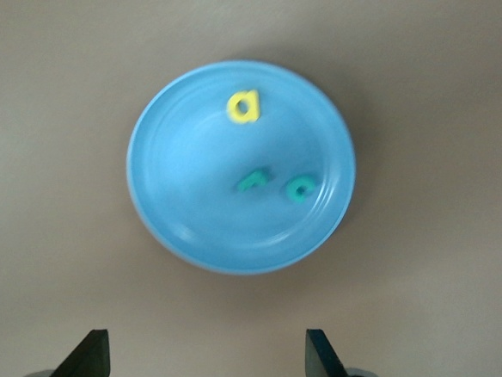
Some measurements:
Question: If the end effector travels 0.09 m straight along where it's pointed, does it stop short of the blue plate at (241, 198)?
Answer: yes

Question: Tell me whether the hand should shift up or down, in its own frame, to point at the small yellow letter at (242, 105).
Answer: up

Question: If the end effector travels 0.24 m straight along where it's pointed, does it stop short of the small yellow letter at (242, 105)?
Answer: no

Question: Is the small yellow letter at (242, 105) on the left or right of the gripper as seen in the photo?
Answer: right

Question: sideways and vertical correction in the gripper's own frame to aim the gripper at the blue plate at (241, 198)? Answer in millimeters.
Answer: 21 to the right, then 60 up

